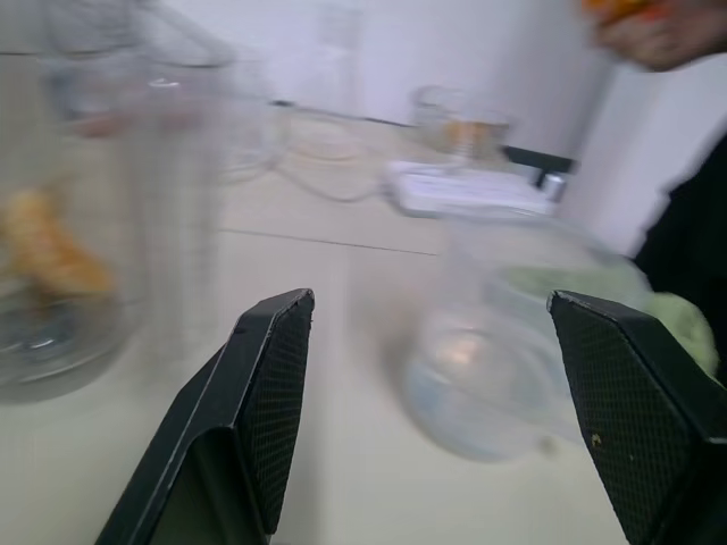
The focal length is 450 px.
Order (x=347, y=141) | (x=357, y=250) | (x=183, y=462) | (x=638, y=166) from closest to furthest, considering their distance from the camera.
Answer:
(x=183, y=462) → (x=357, y=250) → (x=347, y=141) → (x=638, y=166)

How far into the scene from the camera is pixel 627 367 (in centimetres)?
6.9

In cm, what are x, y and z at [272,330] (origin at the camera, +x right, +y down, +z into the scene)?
(-1.4, 1.0, 7.3)

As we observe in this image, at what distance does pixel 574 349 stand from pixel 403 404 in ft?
0.555

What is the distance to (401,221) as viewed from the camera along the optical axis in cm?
42.7

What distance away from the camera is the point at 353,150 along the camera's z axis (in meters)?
0.550

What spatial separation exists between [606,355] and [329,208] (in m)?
0.360

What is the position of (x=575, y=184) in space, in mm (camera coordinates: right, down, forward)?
(455, -184, 930)

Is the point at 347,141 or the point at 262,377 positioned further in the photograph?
the point at 347,141

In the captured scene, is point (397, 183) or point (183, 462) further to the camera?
point (397, 183)

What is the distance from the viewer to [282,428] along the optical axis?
0.074m

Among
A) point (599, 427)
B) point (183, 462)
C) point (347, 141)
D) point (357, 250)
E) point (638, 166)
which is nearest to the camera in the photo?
point (183, 462)

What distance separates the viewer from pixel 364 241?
38.5 cm

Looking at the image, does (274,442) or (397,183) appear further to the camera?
(397,183)

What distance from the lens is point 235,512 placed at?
2.43 inches

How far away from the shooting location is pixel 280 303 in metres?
0.083

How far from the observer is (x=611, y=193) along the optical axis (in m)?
0.909

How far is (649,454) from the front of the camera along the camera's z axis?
6.4cm

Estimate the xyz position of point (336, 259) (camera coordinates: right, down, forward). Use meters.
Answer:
(-0.017, -0.010, 0.351)

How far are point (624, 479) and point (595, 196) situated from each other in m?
0.984

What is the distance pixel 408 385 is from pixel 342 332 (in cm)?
5.5
